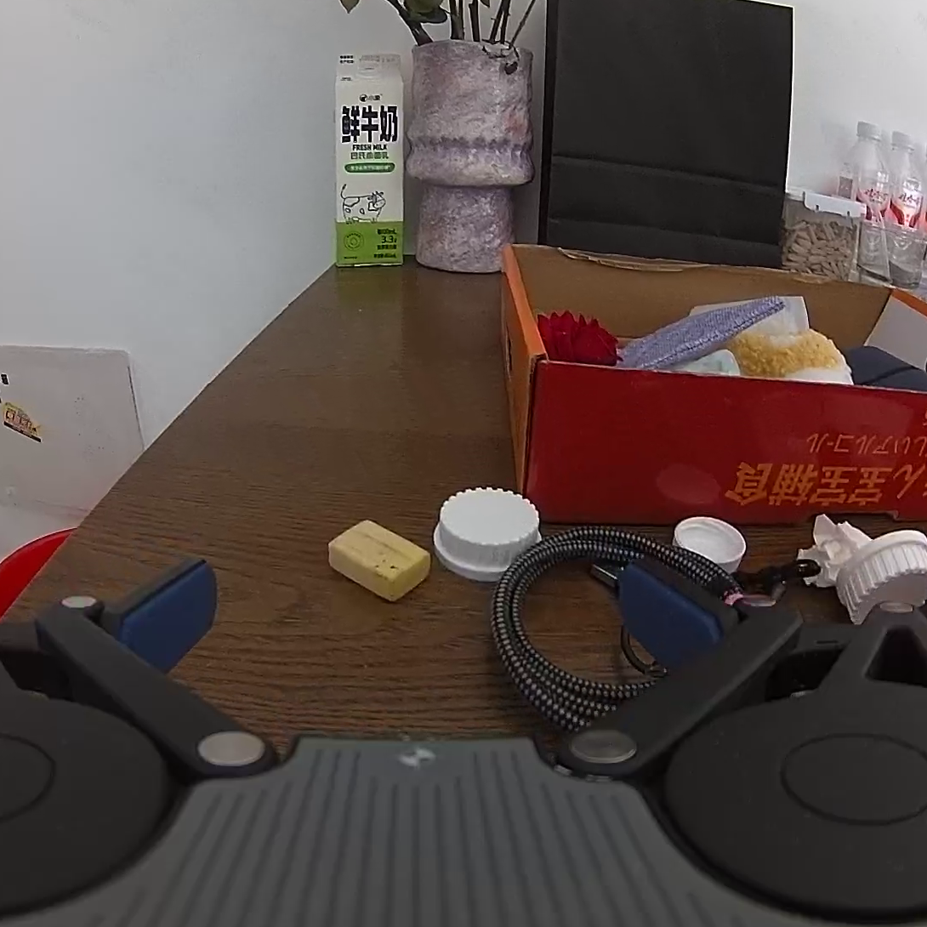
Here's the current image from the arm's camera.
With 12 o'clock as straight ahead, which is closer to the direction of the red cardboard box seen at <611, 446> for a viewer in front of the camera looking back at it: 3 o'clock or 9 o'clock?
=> 9 o'clock
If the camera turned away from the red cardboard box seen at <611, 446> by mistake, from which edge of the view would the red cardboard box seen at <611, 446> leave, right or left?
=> right
